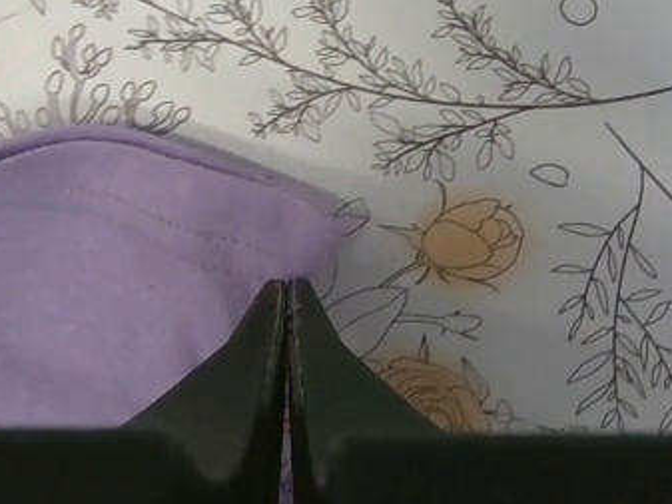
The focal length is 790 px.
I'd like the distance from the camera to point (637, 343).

15.3cm

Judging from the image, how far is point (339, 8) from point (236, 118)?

3.1cm

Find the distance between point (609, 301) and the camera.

15.2cm

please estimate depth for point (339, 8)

14.9cm

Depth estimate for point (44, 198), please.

16.6cm

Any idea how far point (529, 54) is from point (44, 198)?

10.4cm

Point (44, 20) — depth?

16.4cm

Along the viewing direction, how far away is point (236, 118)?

16.0cm

